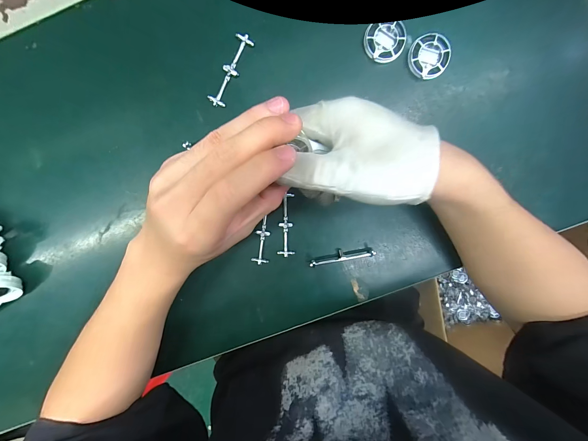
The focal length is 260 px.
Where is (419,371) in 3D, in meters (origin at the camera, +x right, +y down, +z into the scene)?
(0.138, 0.165, 0.285)

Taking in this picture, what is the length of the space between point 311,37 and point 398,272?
0.869 ft

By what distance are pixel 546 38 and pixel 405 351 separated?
35.7 cm

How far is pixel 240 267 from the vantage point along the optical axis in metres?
0.29

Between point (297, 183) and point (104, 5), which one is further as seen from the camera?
point (104, 5)

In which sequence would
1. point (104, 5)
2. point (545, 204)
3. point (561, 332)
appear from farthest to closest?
point (545, 204)
point (104, 5)
point (561, 332)

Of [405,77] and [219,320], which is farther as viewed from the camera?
[219,320]

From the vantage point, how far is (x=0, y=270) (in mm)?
295

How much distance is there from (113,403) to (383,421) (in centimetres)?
26.5

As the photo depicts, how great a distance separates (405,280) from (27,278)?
0.44m

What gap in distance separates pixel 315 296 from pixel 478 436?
17.8 centimetres

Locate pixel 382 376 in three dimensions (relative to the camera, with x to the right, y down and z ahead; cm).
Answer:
(10.4, 18.3, 30.5)

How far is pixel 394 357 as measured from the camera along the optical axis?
1.011 ft

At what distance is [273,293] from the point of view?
0.994ft

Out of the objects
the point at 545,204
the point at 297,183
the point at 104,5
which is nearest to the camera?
the point at 297,183

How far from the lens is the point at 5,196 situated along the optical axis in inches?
11.39

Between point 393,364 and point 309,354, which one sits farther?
point 309,354

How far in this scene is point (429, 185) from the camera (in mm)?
174

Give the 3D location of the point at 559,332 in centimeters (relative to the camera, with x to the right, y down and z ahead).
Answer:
(23.6, 10.0, 23.2)

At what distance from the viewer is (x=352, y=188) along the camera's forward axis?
170mm

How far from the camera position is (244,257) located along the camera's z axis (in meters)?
0.29

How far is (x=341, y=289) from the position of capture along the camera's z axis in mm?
302

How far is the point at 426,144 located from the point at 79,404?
35.8 cm
